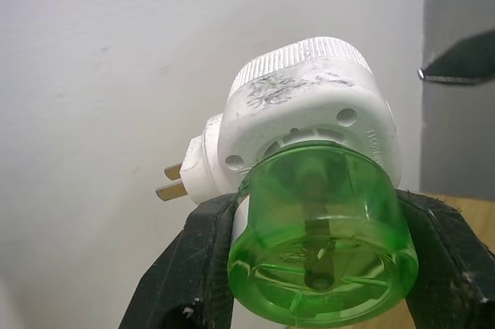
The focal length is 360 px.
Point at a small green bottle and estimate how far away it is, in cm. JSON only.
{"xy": [323, 257], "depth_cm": 7.1}
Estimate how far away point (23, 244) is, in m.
0.143
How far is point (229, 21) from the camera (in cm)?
22.8
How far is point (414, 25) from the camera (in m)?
0.567
